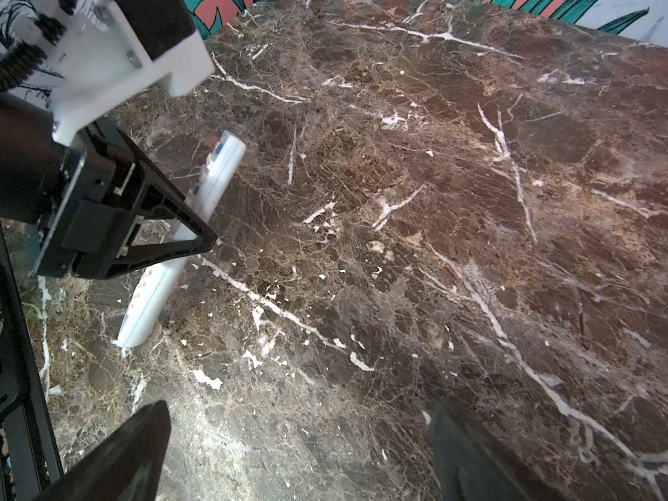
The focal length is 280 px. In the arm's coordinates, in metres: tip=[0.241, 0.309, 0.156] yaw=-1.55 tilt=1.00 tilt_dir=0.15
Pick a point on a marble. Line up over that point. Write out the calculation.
Marble: at (455, 221)
Going straight down, the gripper lands at: (331, 426)
Gap right in the picture ~ 0.128 m
Gap up in the picture ~ 0.157 m
Picture right, in the arm's axes = (cos(yaw), sin(yaw)) = (cos(-1.55), sin(-1.55)) = (0.021, -1.000)
Picture up, in the arm's axes = (-sin(yaw), cos(yaw)) = (1.000, 0.021)
Move = gap right * picture right + gap up * picture up = 0.128 * (0.021, -1.000) + 0.157 * (1.000, 0.021) = (0.160, -0.125) m
New position = tip + move = (0.241, 0.309) + (0.160, -0.125) = (0.401, 0.184) m
Length of the move = sqrt(0.160**2 + (-0.125)**2) = 0.203 m
Lined up to begin with (within 0.02 m)? 0.203 >= 0.02, so no
